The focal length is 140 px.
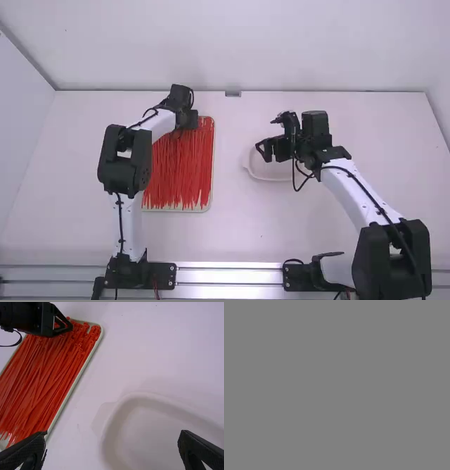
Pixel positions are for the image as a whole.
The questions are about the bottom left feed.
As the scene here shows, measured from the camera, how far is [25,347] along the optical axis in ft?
1.358

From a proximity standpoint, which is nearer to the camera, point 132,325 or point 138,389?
point 138,389

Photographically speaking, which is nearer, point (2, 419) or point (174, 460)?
point (174, 460)

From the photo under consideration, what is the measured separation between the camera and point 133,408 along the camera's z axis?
258 millimetres

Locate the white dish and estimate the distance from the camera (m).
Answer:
(157, 402), 0.231 m

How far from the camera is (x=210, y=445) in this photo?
70 mm

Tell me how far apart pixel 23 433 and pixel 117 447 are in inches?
8.73

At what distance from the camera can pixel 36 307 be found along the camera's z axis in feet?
0.870

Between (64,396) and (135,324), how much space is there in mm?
241

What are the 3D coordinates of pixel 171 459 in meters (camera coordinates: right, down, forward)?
(0.095, 0.117, 0.219)

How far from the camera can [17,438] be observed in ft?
1.034

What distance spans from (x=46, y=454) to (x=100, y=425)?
0.154 metres

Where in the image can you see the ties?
[40, 371]

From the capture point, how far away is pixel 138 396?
0.772ft

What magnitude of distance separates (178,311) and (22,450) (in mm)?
372

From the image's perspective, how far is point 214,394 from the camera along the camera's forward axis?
234 mm

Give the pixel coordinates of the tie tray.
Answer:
(61,380)

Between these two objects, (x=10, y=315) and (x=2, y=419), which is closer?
(x=10, y=315)

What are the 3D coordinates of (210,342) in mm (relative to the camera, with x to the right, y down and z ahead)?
(189, -85, 267)

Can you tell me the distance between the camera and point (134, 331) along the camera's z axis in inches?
13.04
